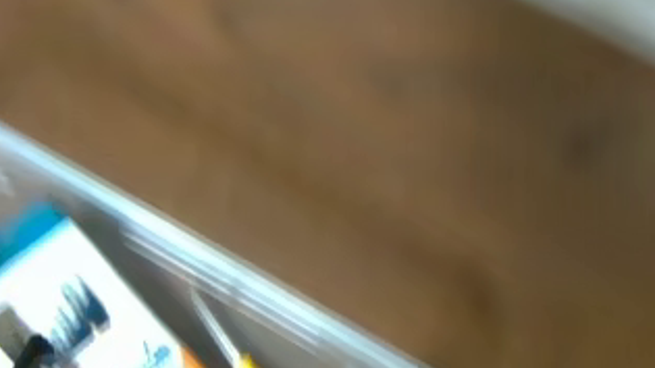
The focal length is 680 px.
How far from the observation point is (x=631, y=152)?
0.435m

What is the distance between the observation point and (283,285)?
1.299 feet

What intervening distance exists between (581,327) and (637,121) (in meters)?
0.144

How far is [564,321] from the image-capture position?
0.411 m

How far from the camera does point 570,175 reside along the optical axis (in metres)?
0.428

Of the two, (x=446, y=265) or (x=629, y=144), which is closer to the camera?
(x=446, y=265)

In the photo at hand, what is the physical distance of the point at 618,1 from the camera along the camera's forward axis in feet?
1.383

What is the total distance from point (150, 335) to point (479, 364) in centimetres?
19.0

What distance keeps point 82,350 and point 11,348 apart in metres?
0.032

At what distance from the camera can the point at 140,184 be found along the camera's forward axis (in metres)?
0.397

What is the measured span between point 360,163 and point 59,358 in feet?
0.641

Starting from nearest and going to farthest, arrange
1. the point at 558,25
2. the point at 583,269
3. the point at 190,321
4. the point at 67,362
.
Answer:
the point at 67,362 < the point at 190,321 < the point at 583,269 < the point at 558,25

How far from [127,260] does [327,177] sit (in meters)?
0.123

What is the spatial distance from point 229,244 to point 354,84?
12.4cm

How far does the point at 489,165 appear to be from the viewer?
1.388 ft

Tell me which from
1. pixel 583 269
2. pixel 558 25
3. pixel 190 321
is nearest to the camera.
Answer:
pixel 190 321

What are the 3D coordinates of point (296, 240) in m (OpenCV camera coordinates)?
(-0.017, 0.033, 0.402)

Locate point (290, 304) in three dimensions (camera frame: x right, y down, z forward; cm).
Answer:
(-2.1, 7.0, 39.4)

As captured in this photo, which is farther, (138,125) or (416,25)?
(416,25)

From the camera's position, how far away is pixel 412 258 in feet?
1.337

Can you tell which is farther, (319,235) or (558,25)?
(558,25)

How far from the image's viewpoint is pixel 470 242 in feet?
1.356

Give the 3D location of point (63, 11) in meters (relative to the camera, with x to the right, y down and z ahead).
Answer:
(-0.155, -0.102, 0.410)
